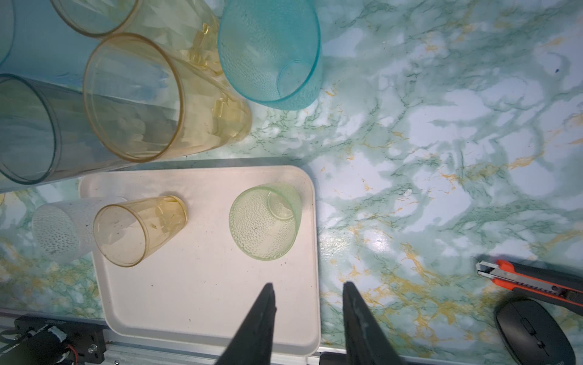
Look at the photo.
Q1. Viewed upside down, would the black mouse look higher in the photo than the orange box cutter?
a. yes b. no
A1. a.

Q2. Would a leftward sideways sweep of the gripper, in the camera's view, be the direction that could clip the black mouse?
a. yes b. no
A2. b.

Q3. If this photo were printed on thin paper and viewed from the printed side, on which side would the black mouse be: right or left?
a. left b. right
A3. b.

